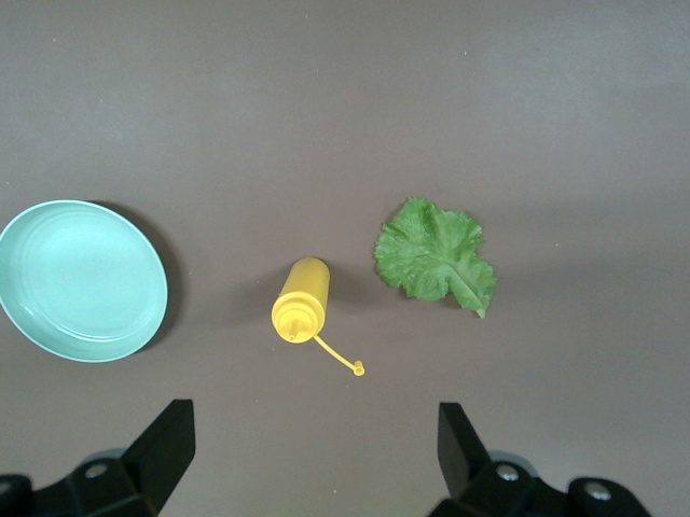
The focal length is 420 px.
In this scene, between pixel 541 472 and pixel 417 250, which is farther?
pixel 541 472

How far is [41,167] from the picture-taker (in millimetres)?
467

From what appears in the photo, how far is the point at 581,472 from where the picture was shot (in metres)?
0.582

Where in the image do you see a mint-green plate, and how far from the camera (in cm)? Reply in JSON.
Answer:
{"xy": [80, 279], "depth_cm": 49.5}

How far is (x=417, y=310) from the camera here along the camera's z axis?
0.517m

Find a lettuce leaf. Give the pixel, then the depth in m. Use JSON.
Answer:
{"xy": [433, 255], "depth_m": 0.491}

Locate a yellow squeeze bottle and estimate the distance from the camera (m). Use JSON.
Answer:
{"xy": [301, 299], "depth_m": 0.367}

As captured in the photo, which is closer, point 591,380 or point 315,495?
point 591,380

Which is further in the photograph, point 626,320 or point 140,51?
point 626,320

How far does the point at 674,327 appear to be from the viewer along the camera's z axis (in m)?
0.526

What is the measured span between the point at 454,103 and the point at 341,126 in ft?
0.413

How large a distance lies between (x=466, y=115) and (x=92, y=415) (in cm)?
60.3

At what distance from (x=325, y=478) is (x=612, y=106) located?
58.9cm

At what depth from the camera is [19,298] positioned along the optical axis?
0.492 metres

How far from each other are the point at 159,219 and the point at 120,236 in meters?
0.049

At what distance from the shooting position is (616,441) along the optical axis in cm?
56.9

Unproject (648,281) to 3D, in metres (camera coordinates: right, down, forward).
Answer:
(0.371, 0.026, 0.509)

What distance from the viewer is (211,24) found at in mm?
431

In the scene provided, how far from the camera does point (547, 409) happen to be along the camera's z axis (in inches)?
21.84

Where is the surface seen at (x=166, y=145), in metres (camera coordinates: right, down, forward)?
(-0.202, -0.128, 0.463)
